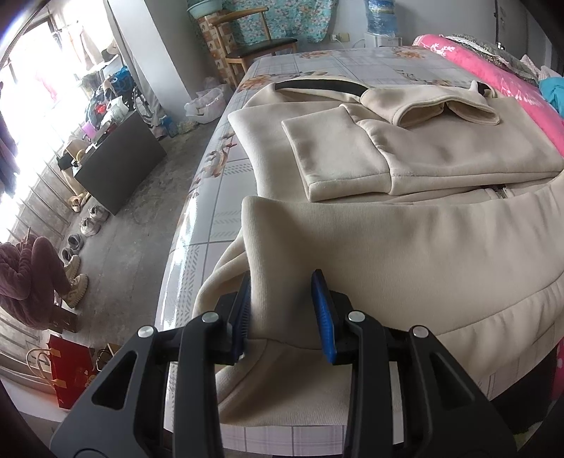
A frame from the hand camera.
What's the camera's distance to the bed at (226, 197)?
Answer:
~0.194 m.
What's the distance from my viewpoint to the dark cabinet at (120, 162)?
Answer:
~0.997 m.
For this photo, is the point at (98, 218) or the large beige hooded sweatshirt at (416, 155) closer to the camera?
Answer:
The large beige hooded sweatshirt at (416, 155).
